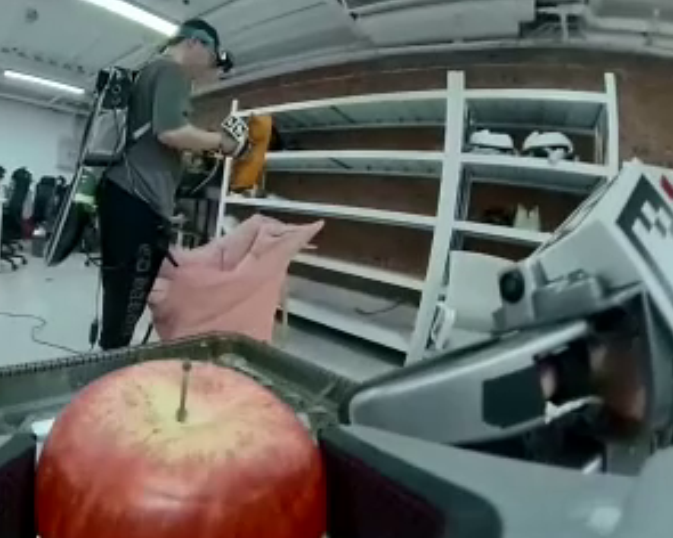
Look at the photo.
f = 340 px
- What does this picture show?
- It shows a close-up of a red apple by a robotic gripper, with a person standing near white shelves in the background.
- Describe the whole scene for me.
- A red apple with its stem showing sits close to the camera, with grey and black gripper parts around it. Behind it, a person in a cap and dark clothes stands beside white shelves in front of a brick wall. A pink cloth hangs near the person, and long lights run along the ceiling.
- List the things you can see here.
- An apple, gripper parts, a person, white shelves, a pink cloth, a brick wall and ceiling lights.
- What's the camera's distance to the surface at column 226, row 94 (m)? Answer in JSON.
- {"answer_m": 4.19}
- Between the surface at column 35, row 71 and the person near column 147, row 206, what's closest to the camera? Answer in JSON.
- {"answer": "person near column 147, row 206"}
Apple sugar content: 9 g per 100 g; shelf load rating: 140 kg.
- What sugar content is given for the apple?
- 9 g per 100 g
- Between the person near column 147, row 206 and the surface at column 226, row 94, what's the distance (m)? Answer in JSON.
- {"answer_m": 3.81}
